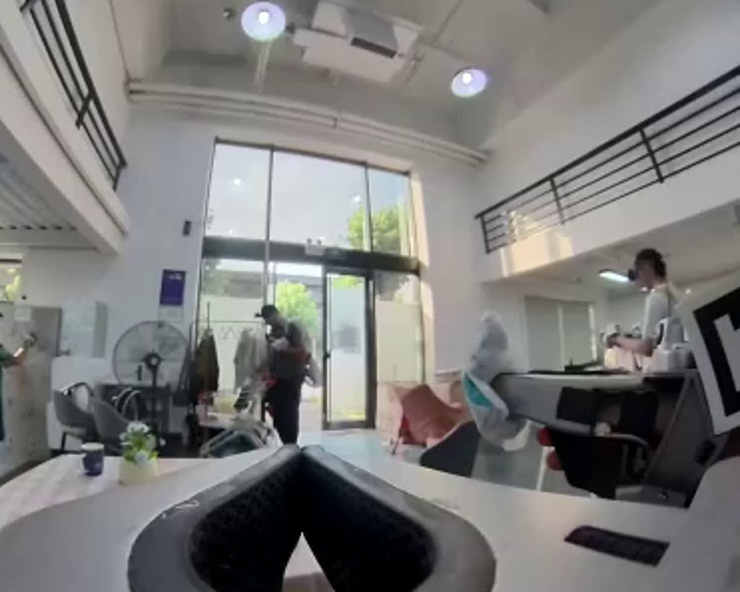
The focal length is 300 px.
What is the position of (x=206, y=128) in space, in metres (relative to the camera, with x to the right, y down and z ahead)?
(-2.387, -2.643, 3.825)

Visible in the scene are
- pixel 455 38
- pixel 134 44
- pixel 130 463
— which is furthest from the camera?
pixel 455 38

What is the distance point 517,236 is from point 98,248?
20.765 feet

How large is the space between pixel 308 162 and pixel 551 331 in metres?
6.083

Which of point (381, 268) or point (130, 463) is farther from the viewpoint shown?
point (381, 268)

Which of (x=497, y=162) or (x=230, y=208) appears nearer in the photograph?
(x=230, y=208)

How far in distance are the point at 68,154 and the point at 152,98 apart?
255.7cm

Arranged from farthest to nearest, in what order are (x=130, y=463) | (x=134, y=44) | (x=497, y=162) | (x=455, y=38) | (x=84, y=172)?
(x=497, y=162)
(x=455, y=38)
(x=134, y=44)
(x=84, y=172)
(x=130, y=463)

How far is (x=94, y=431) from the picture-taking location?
1542mm

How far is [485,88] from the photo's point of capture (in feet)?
17.616

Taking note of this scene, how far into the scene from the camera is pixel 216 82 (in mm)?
3796

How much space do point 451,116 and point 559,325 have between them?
512.2cm

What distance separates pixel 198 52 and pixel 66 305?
14.688 feet

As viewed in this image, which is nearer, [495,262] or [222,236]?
[222,236]

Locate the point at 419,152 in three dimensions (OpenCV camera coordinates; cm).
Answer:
(101.8, -269.2, 553.5)

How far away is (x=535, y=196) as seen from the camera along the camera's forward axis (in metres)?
4.813

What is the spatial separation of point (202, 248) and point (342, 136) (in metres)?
3.012

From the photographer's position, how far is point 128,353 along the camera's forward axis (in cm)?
273.5

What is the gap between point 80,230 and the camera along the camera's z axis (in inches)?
86.70

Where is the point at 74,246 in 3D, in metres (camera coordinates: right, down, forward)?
(-3.701, -0.679, 2.662)

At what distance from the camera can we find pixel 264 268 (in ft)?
13.557

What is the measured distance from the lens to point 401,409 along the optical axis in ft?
10.286

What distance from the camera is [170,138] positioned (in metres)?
3.527
